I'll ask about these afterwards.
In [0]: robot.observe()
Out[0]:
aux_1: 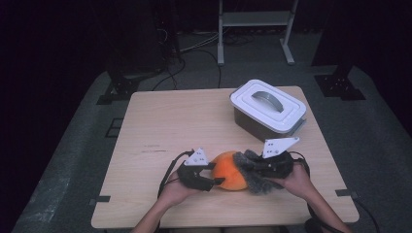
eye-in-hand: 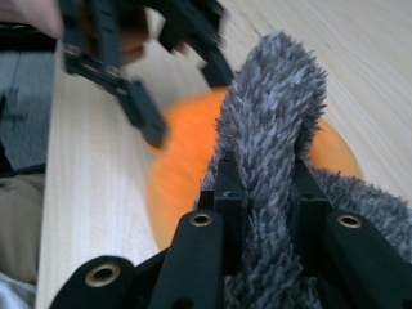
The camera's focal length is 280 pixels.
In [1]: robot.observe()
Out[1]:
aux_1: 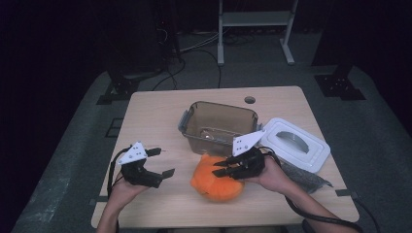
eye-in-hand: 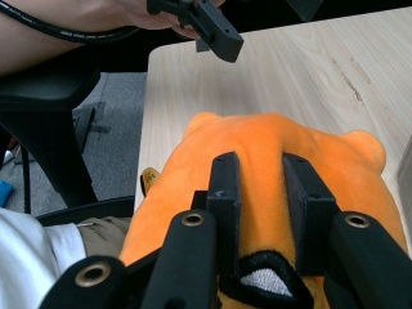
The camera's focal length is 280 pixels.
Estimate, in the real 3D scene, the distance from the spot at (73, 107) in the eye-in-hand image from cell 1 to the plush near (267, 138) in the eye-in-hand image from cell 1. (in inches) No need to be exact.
Approx. 12 inches
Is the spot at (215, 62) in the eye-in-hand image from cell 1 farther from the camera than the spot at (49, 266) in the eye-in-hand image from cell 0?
Yes
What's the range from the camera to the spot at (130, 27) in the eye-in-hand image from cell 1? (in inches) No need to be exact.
Approx. 13 inches
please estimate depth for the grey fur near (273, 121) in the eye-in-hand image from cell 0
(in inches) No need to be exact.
Approx. 3 inches
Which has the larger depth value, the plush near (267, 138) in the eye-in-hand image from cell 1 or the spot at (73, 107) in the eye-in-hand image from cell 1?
The spot at (73, 107) in the eye-in-hand image from cell 1
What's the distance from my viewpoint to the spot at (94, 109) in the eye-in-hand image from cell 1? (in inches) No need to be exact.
Approx. 58 inches
